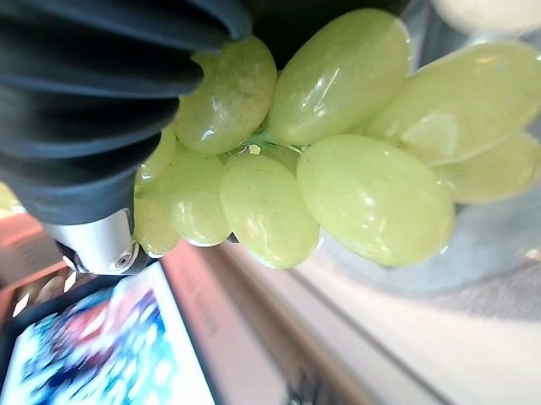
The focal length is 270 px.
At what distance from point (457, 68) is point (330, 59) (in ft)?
0.101

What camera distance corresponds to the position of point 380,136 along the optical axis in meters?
0.077

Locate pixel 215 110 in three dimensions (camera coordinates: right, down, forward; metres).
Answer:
(-0.012, -0.032, 0.081)

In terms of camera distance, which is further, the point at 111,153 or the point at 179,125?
the point at 179,125

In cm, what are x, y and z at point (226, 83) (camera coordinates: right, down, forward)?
(-0.8, -3.9, 7.7)

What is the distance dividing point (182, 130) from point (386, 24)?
6.4 centimetres

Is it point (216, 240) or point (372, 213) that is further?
point (216, 240)

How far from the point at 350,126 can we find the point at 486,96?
3.1 centimetres

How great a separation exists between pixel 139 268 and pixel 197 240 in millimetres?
29

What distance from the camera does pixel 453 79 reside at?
65mm

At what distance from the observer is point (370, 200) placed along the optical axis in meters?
0.070

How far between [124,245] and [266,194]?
0.166ft

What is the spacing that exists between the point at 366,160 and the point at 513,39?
354 mm

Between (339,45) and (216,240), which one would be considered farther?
(216,240)

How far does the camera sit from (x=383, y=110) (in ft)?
0.253

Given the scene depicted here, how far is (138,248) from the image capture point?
105 millimetres

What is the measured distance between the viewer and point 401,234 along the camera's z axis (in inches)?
2.73

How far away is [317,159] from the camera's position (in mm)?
82

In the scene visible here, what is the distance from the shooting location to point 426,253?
0.072 m

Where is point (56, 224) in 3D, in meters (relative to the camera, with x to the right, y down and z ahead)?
(-0.051, 0.002, 0.069)

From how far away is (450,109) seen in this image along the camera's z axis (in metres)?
0.066
